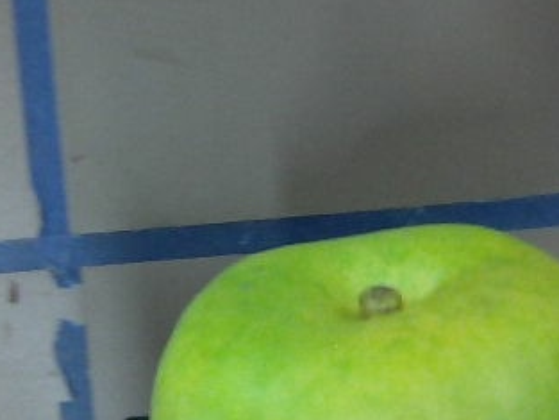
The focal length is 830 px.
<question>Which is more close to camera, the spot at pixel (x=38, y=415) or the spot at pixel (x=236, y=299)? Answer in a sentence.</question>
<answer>Checking the spot at pixel (x=38, y=415) against the spot at pixel (x=236, y=299), the one with less depth is the spot at pixel (x=236, y=299).</answer>
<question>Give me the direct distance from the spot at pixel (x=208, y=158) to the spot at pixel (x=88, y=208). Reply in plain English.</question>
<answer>Straight-line distance, the spot at pixel (x=208, y=158) to the spot at pixel (x=88, y=208): 3.8 centimeters.</answer>
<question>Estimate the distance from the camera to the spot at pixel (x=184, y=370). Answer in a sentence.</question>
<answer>The camera sees the spot at pixel (x=184, y=370) at a depth of 13.5 centimeters.</answer>
